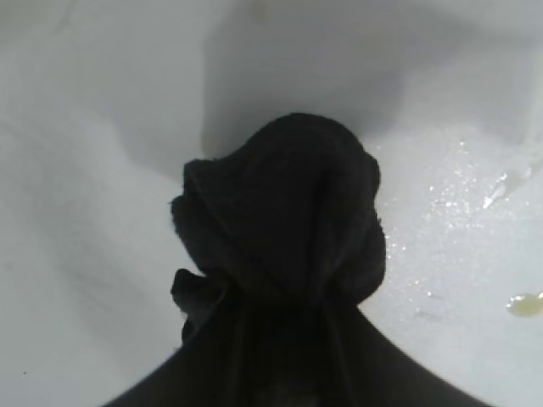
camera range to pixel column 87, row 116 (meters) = 0.152
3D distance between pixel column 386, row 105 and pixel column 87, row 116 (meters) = 0.101
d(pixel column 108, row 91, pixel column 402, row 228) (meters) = 0.110
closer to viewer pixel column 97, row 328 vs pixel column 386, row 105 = pixel column 386, row 105
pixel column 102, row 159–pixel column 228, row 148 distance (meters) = 0.048
